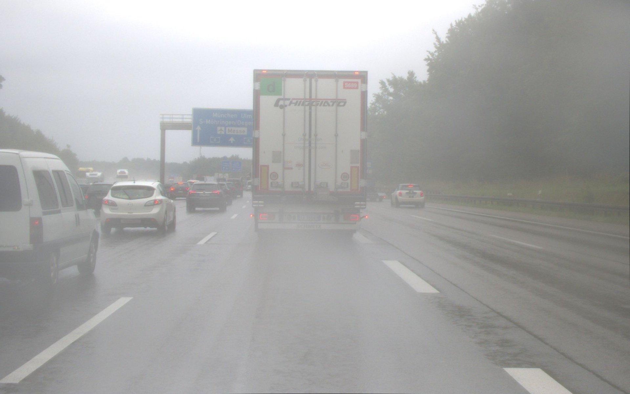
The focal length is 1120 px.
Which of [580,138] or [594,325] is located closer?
[594,325]

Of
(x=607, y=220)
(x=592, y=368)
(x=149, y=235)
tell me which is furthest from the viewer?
(x=607, y=220)

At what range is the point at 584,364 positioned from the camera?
9.39m

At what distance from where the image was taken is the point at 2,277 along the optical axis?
14000 mm

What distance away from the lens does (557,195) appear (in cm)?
6636

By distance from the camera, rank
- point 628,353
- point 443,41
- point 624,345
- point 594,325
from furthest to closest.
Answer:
point 443,41 → point 594,325 → point 624,345 → point 628,353

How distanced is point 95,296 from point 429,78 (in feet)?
43.3

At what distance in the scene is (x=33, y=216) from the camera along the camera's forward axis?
1389 cm

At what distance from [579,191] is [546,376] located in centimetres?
5504

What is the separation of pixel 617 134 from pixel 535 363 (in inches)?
2832

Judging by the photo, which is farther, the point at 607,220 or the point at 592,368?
the point at 607,220

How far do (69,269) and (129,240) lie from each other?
582 inches

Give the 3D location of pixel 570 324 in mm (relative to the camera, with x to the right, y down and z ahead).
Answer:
(2809, 1427, 12277)

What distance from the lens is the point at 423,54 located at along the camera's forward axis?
25.1 meters

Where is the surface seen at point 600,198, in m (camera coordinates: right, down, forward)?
(13.87, 0.27, 54.27)

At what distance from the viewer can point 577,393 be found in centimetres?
804

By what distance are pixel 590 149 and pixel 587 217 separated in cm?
2690

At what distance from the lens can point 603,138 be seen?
7762 cm

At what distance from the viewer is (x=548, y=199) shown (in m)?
63.1

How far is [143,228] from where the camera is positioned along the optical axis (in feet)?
98.1

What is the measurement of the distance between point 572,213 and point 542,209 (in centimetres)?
622

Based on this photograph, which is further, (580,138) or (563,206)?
(580,138)

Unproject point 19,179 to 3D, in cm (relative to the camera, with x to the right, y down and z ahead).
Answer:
(-364, -16, 1397)
